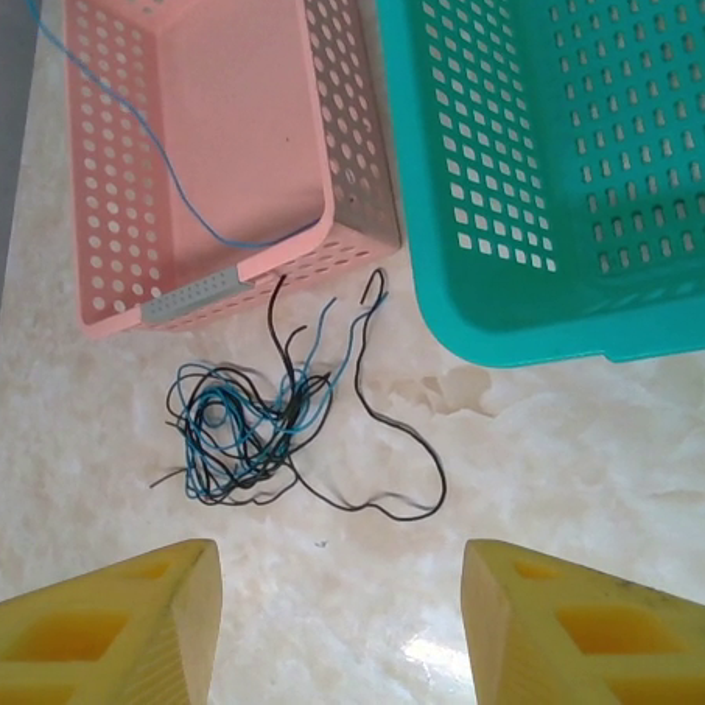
| the pink basket near (238, 52) vs the teal basket near (615, 156) gripper proximity | the teal basket |
